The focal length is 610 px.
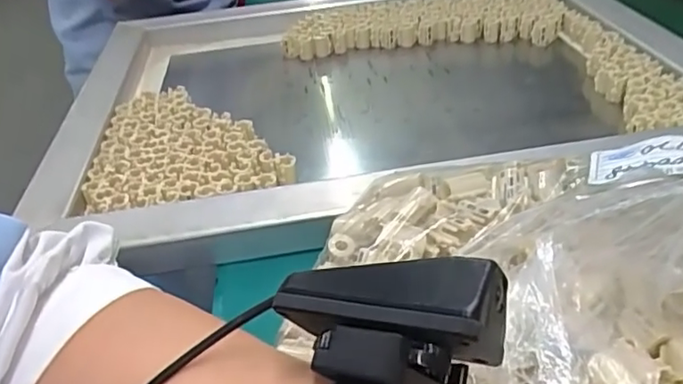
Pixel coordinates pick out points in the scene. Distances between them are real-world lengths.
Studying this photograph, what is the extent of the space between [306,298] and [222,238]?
0.17m

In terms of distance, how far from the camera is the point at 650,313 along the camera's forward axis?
0.878 feet

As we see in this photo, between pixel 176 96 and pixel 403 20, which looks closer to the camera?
pixel 176 96

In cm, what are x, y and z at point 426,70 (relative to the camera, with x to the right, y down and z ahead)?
(8.0, -11.3, 56.1)

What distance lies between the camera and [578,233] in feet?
0.81

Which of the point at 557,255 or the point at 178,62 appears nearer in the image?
the point at 557,255

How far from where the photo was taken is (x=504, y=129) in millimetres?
442

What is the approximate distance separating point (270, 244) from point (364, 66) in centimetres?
27.1

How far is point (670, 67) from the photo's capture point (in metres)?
0.46

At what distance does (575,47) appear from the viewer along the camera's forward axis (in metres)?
0.57

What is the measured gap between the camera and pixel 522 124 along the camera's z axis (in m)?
0.45

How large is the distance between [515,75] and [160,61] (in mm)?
373

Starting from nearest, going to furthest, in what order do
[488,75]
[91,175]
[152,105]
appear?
1. [91,175]
2. [152,105]
3. [488,75]

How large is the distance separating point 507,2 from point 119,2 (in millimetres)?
524

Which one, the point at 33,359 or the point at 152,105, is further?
the point at 152,105

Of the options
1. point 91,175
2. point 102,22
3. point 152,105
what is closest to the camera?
point 91,175

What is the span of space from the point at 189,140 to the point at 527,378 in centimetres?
31.3

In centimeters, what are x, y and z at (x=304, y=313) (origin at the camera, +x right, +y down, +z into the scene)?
(-1.2, 3.9, 19.4)

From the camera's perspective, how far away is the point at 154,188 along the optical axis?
0.40 m

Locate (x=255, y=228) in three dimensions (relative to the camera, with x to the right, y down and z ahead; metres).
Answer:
(-0.049, 0.021, 0.349)

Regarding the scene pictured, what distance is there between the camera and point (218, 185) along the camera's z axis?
1.276 ft

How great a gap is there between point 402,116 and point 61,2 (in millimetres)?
649

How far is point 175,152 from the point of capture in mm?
433
